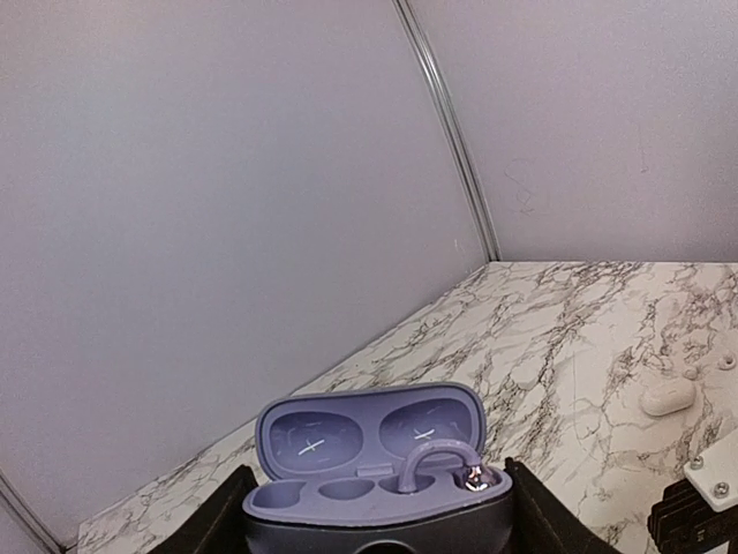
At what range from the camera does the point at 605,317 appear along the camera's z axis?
21.53 inches

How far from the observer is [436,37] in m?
0.84

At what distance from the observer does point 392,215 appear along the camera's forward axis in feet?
2.74

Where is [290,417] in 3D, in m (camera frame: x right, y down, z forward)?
(-0.024, 0.037, 0.104)

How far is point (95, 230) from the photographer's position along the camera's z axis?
1.645ft

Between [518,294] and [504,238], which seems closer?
[518,294]

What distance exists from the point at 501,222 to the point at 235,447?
2.642 feet

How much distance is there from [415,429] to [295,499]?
40 millimetres

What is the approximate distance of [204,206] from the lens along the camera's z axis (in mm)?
607

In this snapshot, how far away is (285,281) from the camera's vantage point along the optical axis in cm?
69.9

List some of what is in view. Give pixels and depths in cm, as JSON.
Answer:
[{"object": "charging case", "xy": [369, 462], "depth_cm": 10.2}]

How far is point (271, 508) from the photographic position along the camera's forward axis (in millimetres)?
79

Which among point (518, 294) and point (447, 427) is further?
point (518, 294)

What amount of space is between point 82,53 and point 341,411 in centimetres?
73.3

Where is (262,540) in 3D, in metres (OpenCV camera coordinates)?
(-0.025, 0.056, 0.071)

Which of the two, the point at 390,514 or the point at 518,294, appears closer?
the point at 390,514

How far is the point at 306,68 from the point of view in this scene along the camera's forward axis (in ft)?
2.30

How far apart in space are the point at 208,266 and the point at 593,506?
0.63 metres
